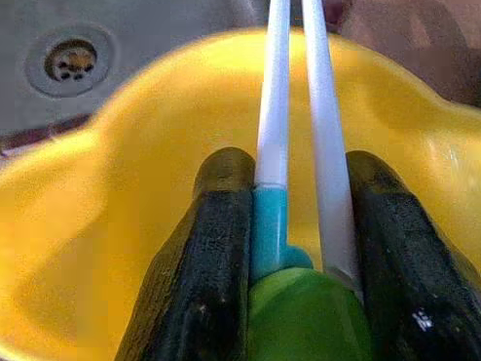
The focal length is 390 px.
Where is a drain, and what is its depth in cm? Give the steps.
Position in the image: (70, 60)
Edge pixels: (26, 60), (111, 60)
Size in pixels = 111 - 26 = 85 px
Physical size: about 8.3 cm
Depth = focal length * physical size / size in pixels = 390 * 8.3 / 85 = 38.1 cm
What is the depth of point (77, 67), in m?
0.38
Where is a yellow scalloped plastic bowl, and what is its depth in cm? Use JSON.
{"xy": [56, 241], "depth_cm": 10.0}
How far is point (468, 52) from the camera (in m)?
0.19
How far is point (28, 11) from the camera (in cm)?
39.7
